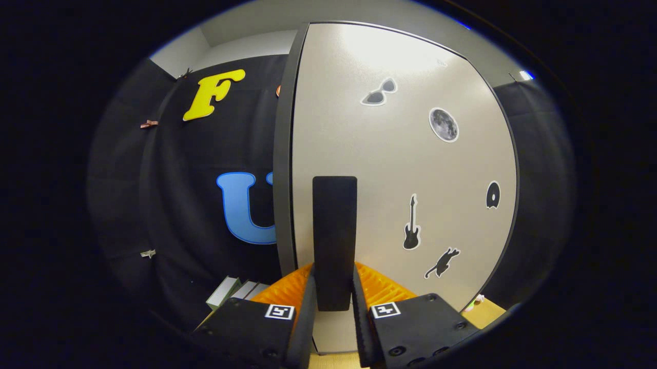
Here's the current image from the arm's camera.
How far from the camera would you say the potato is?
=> Can't see any potato
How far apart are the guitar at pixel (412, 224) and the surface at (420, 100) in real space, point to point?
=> Roughly 15.4 centimetres
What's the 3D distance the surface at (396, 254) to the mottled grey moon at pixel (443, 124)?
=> Roughly 17.1 centimetres
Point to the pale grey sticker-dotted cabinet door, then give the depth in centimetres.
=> (400, 169), 14.7 centimetres
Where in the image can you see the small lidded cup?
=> Not found
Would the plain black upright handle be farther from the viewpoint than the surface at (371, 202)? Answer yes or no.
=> No
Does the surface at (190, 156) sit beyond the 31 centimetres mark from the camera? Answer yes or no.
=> Yes
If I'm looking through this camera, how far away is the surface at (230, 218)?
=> Roughly 54.5 centimetres
